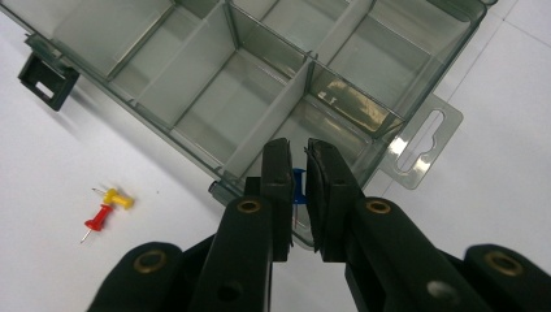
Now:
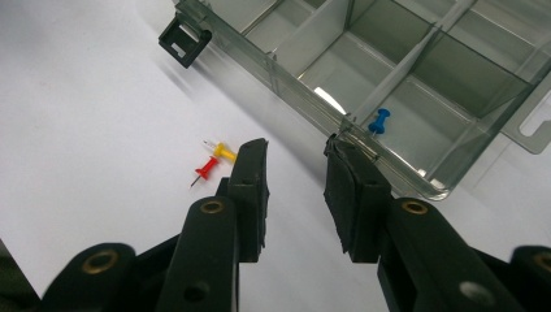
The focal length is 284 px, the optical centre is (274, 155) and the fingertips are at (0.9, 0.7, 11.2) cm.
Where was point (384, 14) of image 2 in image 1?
[265, 39]
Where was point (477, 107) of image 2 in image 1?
[373, 128]
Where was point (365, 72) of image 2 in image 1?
[262, 91]
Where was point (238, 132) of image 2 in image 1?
[132, 174]
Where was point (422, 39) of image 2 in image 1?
[300, 68]
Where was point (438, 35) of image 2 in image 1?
[315, 65]
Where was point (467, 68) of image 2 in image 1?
[350, 97]
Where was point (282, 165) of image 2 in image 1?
[181, 206]
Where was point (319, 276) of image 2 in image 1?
out of view
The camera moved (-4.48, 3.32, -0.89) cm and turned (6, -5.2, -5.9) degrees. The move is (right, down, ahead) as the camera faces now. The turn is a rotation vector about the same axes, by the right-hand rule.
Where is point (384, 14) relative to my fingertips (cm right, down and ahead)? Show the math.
In image 1: (265, 39)
Lens distortion: small
Corrected for the turn = (265, 39) rotated by (-6, 5.2, 5.9) degrees = (301, 73)
Parallax in x = 301 − 384 = -83 px
Pixels from centre = 301 − 274 = 27 px
Depth = (focal length × move right − pixels from centre × move ahead) ÷ parallax = (284 × (-4.48) − 27 × (-0.89)) ÷ (-83) = (-1272.32 − (-24.03)) ÷ (-83) = -1248.29 ÷ (-83) = 15.0 cm
Right of the camera = (x − centre x) × depth ÷ focal length = (384 − 274) × 15.0 ÷ 284 = 5.8 cm
Down from the camera = (y − centre y) × depth ÷ focal length = (14 − 155) × 15.0 ÷ 284 = -7.4 cm
From the fingertips = (right, down, depth) − fingertips = (5.8, -7.4, 15.0) − (0.9, 0.7, 11.2) = (4.9, -8.1, 3.8) cm
Is that point where the fingertips would close? no
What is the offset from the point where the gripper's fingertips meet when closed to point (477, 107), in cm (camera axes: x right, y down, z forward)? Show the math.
In image 1: (373, 128)
Lens distortion: small
Corrected for the turn = (373, 128) rotated by (-6, 5.2, 5.9) degrees = (403, 169)
Parallax in x = 403 − 477 = -74 px
Pixels from centre = 403 − 274 = 129 px
Depth = (focal length × move right − pixels from centre × move ahead) ÷ parallax = (284 × (-4.48) − 129 × (-0.89)) ÷ (-74) = (-1272.32 − (-114.81)) ÷ (-74) = -1157.51 ÷ (-74) = 15.6 cm
Right of the camera ≈ 11.3 cm
Down from the camera ≈ -2.7 cm
From the fingertips = (right, down, depth) − fingertips = (11.3, -2.7, 15.6) − (0.9, 0.7, 11.2) = (10.4, -3.4, 4.4) cm
Is that point where the fingertips would close? no
